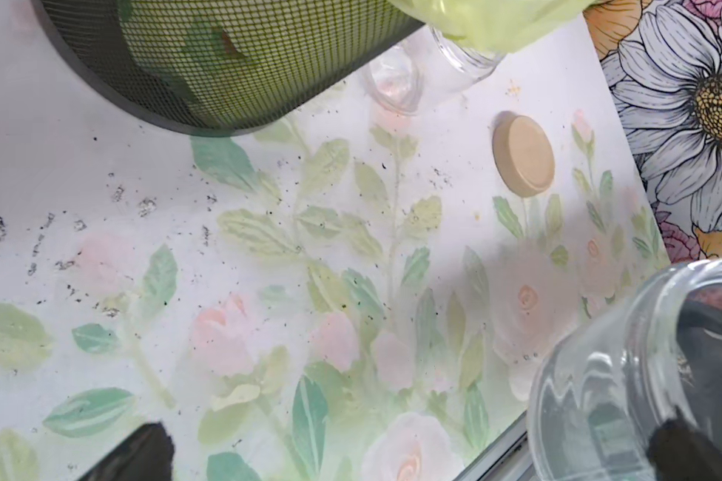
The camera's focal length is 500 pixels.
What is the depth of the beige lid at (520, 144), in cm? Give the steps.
Actual size ~ 8.1 cm
Edges: (514, 116), (533, 195)
Apparent size = sqrt((533 - 514)**2 + (195 - 116)**2) = 81 px
Distance = focal length * actual size / apparent size = 500 * 8.1 / 81 = 50.0 cm
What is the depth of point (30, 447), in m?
0.227
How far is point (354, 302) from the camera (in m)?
0.362
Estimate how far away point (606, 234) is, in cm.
63.0
